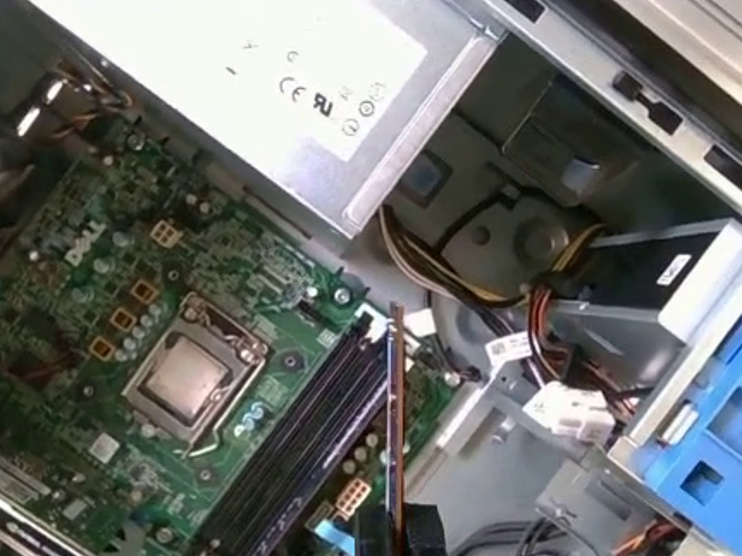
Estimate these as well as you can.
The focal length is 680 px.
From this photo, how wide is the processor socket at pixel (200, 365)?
My estimate is 0.049 m.
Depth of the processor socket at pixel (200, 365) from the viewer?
Around 0.350 m.
